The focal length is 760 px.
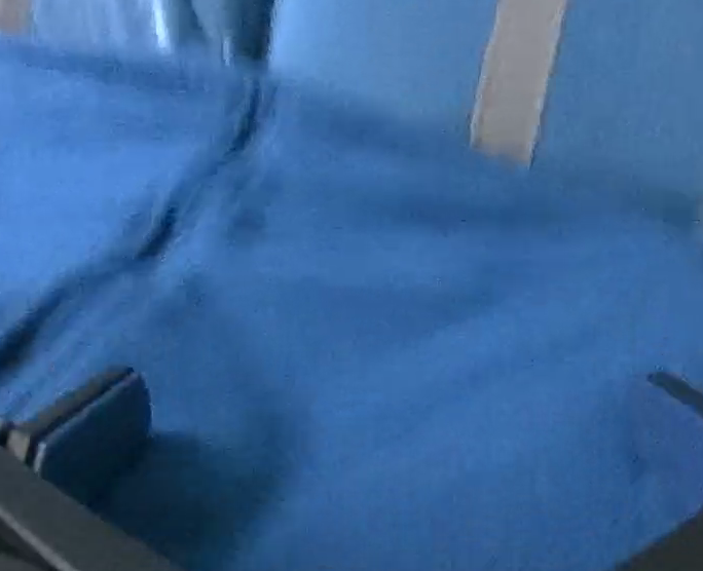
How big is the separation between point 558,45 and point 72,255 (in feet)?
1.121

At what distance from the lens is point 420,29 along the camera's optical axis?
47.6 centimetres

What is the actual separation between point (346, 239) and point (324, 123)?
9.3 centimetres

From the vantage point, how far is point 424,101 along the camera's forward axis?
0.488 metres

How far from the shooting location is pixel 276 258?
0.848 feet

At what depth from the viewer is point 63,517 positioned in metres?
0.074

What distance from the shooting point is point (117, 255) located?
0.800 feet

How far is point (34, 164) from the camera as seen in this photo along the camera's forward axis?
0.292 meters

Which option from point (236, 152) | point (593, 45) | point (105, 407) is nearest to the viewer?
point (105, 407)

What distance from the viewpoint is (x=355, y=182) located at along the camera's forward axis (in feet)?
1.036

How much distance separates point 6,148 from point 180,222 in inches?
3.76

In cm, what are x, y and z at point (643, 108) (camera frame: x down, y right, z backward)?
(-11.1, 18.7, -45.3)

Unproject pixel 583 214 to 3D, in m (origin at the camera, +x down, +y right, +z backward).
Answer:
(-0.030, 0.100, -0.318)

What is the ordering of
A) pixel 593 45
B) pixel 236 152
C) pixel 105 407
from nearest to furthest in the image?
pixel 105 407
pixel 236 152
pixel 593 45

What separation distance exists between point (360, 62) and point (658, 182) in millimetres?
214

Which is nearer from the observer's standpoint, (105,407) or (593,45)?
(105,407)

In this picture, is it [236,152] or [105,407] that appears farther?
[236,152]

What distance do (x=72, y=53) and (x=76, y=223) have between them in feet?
0.462

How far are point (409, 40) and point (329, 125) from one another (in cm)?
16.4

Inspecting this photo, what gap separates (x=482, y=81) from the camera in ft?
1.554

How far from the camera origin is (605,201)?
33.2 centimetres

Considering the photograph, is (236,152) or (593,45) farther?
(593,45)

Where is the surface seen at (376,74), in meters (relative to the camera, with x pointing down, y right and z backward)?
(-0.140, 0.016, -0.493)
